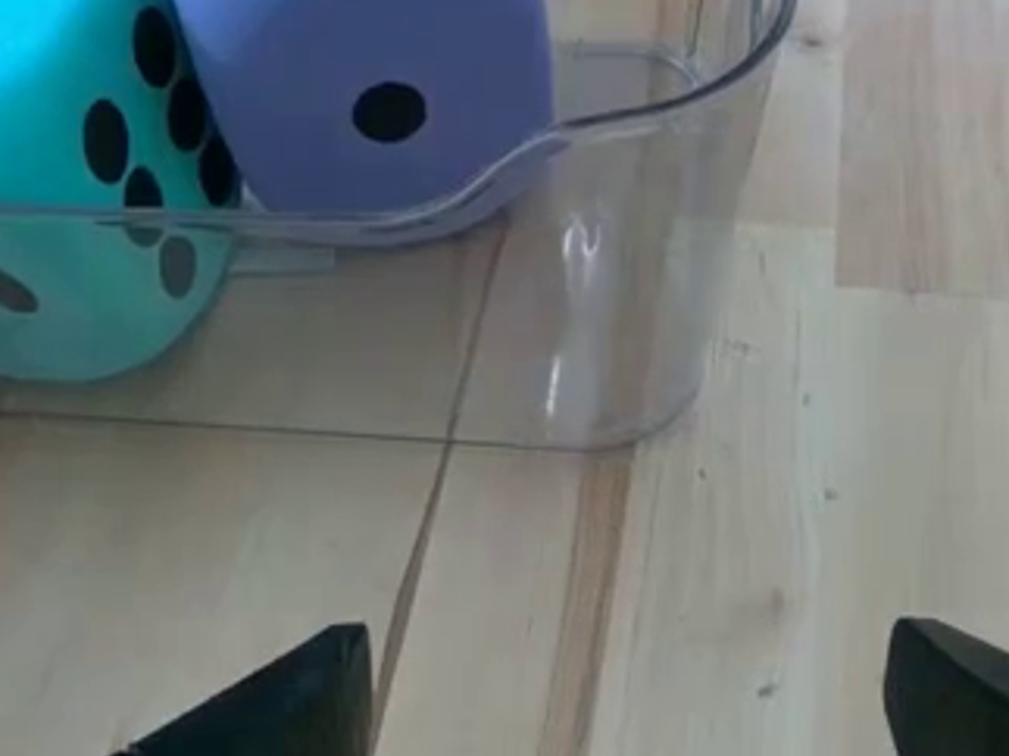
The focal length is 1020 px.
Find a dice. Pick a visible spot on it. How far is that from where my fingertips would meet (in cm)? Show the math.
Where the fingertips would meet: pixel (636, 662), depth ≈ 11.0 cm
Dice: pixel (363, 17), depth ≈ 21.6 cm
Forward = object depth - fingertip depth = 21.6 - 11.0 = 10.6 cm
Right of the fingertips ≈ -4.8 cm
Down from the fingertips ≈ -11.9 cm
Straight-line distance = sqrt(forward^2 + right^2 + down^2) = sqrt(10.6^2 + (-4.8)^2 + (-11.9)^2) = 16.6 cm
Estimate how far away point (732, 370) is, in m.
0.247
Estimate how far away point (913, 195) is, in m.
0.270
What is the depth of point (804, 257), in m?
0.262
